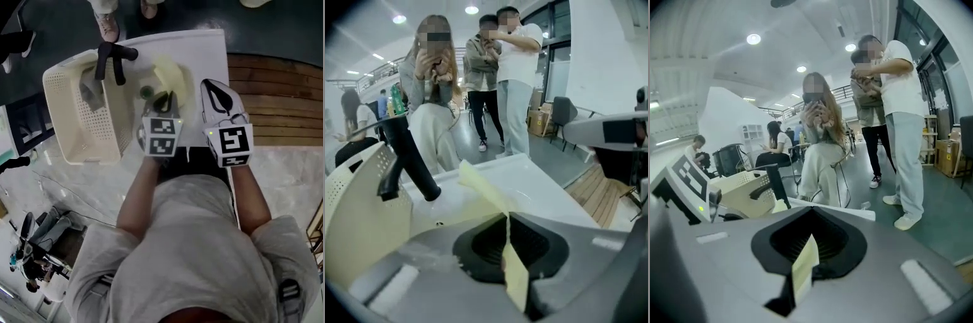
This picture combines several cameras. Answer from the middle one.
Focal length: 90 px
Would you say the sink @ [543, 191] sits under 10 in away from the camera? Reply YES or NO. YES
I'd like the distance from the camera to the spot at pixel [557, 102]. 97.0 cm.
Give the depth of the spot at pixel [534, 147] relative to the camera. The spot at pixel [534, 147] sits about 141.7 cm away.
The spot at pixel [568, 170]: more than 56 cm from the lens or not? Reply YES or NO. YES
